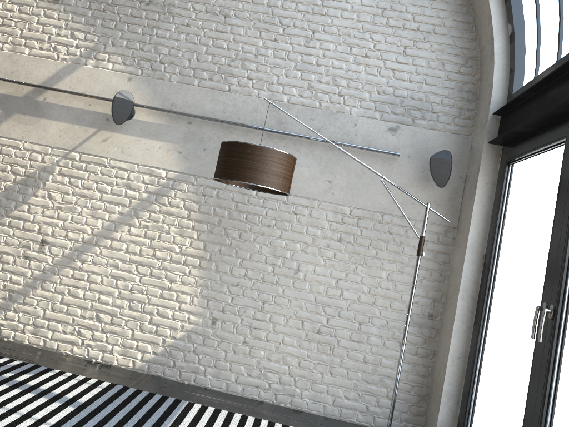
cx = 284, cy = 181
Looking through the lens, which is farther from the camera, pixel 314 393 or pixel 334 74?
pixel 334 74

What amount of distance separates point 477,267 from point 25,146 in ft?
13.1

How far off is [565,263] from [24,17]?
15.7 ft

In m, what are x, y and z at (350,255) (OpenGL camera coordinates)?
(0.56, -0.62, -4.15)

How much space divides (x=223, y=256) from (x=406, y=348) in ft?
5.58

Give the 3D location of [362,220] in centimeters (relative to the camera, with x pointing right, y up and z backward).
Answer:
(66, -33, -417)

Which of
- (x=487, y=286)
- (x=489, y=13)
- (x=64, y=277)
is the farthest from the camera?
(x=64, y=277)

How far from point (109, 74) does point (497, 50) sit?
3.34m

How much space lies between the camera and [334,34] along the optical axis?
438 centimetres

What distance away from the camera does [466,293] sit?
3725 millimetres

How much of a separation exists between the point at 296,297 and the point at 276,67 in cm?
201

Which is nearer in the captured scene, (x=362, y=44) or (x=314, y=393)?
(x=314, y=393)

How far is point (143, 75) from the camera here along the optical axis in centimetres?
445

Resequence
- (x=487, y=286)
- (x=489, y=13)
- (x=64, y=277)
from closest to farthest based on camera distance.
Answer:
(x=487, y=286)
(x=489, y=13)
(x=64, y=277)

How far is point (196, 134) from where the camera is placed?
435 centimetres

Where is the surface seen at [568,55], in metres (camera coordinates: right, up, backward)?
(1.69, 0.75, -2.93)

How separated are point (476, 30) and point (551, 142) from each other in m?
1.72

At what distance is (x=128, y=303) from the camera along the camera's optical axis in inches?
166

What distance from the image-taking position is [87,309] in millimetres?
4239

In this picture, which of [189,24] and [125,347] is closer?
[125,347]

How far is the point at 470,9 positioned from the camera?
4.32 m

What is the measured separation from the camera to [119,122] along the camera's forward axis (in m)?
4.22

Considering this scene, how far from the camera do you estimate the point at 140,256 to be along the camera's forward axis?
4.26 m
